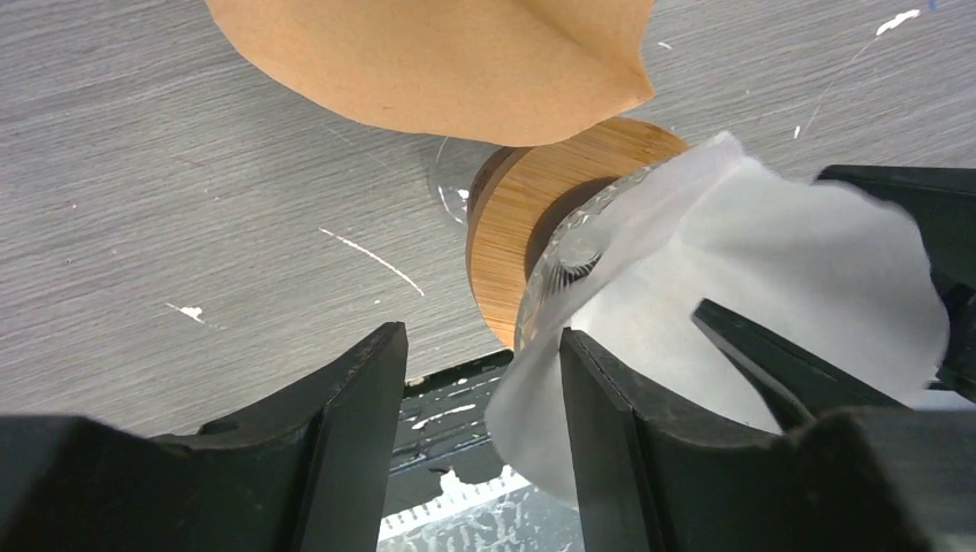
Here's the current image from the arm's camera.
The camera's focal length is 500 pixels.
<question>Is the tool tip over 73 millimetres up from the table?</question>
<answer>Yes.</answer>
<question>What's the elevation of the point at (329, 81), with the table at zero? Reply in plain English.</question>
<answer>It's 211 millimetres up.</answer>
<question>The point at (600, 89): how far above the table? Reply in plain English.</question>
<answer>Its height is 214 millimetres.</answer>
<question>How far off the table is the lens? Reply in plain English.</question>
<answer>The camera is at 306 millimetres.</answer>
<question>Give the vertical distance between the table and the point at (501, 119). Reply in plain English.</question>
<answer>It's 213 millimetres up.</answer>
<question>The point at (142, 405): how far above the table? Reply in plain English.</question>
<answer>It's 0 millimetres up.</answer>
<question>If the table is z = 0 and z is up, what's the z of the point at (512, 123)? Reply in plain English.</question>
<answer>Its height is 213 millimetres.</answer>
